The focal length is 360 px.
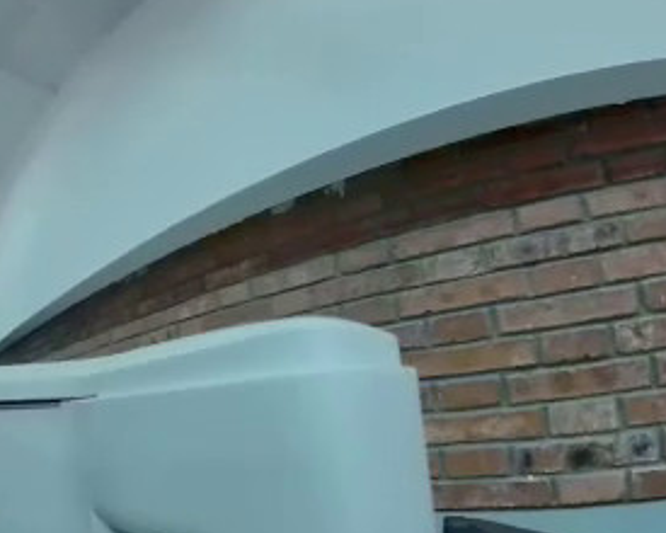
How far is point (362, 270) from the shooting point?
733 mm

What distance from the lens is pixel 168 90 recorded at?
1147 mm

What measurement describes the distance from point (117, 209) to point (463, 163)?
40.86 inches

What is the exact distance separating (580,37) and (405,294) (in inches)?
21.21

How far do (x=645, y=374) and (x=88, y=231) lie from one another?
1612 millimetres

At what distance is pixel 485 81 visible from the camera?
553 millimetres

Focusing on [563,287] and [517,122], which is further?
[517,122]

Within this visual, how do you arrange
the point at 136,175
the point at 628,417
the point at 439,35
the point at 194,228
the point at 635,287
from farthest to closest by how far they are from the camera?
the point at 136,175 > the point at 194,228 > the point at 439,35 > the point at 635,287 > the point at 628,417

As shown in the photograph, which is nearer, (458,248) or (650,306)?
(650,306)

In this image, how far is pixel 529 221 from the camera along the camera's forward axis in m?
0.576

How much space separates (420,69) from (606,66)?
1.025 ft

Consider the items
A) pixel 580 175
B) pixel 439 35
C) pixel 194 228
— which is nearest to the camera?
pixel 580 175

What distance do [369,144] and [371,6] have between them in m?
0.361

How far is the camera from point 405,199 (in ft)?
2.363

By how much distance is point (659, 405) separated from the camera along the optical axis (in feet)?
1.248

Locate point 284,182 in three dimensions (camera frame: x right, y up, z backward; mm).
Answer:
(-102, 174, -779)

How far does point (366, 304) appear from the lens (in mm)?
706

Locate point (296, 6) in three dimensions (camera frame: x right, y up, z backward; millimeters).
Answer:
(-112, 682, -901)

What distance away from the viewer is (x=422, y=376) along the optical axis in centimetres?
60.1

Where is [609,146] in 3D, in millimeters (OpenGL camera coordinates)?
(465, 232, -529)

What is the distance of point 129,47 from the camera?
1562 mm
